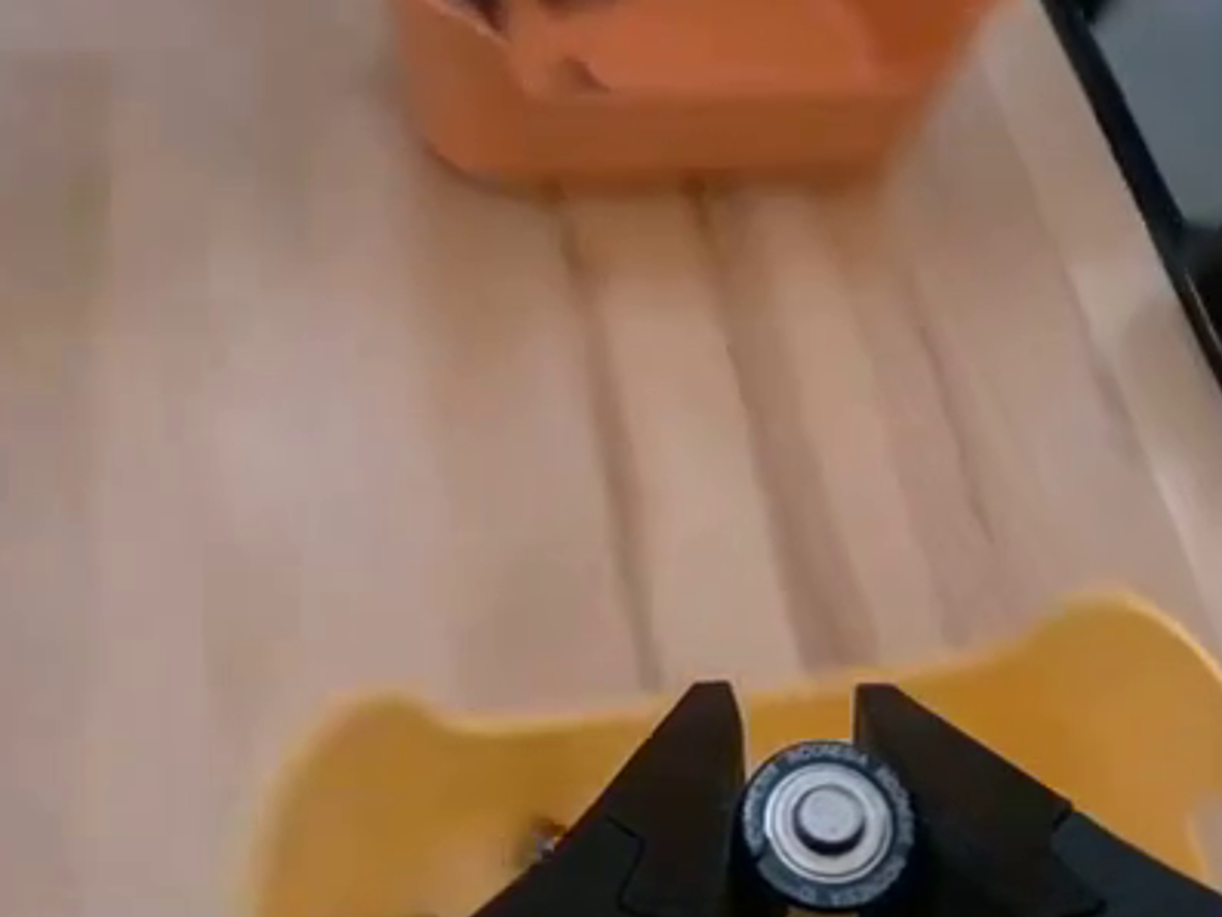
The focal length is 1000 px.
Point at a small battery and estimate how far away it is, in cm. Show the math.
Position in the image: (829, 813)
Edges: (752, 890), (891, 890)
Span in pixels = 891 - 752 = 139 px
Physical span ~ 1.1 cm
Distance from the camera = focal length * physical span / span in pixels = 1000 * 1.1 / 139 = 7.9 cm
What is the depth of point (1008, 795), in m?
0.08
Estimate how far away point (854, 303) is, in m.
0.35
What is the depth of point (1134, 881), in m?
0.07
